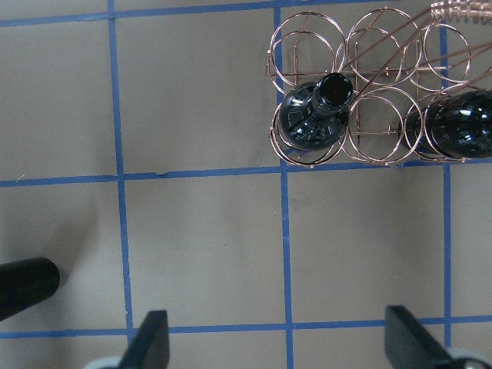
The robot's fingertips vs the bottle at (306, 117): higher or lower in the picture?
lower
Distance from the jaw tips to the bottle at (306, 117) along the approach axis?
18.7 centimeters
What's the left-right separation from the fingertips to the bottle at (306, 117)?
4.3 centimeters to the right
